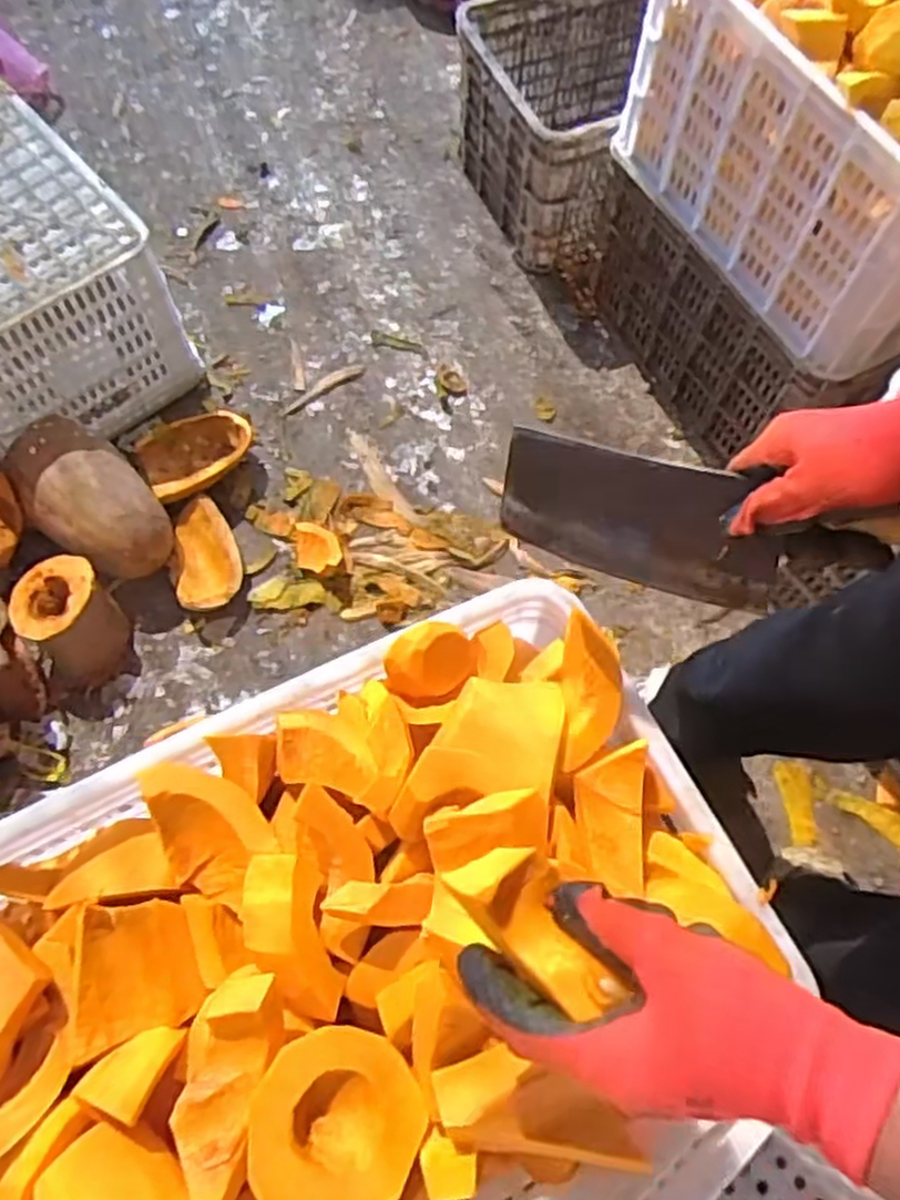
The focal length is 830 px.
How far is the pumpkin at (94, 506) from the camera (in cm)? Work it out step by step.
Edge pixels: (44, 469), (168, 562)
Actual size ≈ 21.4 cm
Size in pixels = √((168 - 44)² + (562 - 469)²) = 155 px
Depth = focal length · actual size / size in pixels = 830 · 21.4 / 155 = 114.6 cm
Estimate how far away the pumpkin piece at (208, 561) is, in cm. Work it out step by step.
Edge pixels: (194, 497), (214, 611)
Actual size ≈ 16.8 cm
Size in pixels = √((214 - 194)² + (611 - 497)²) = 116 px
Depth = focal length · actual size / size in pixels = 830 · 16.8 / 116 = 120.2 cm
